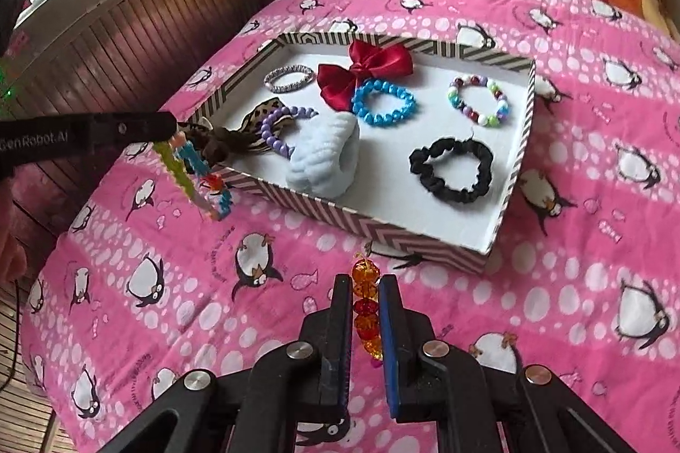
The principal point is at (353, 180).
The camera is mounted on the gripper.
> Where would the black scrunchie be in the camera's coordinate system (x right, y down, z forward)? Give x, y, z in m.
(0.057, -0.012, 0.243)
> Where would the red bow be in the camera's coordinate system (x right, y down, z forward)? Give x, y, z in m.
(0.015, -0.154, 0.343)
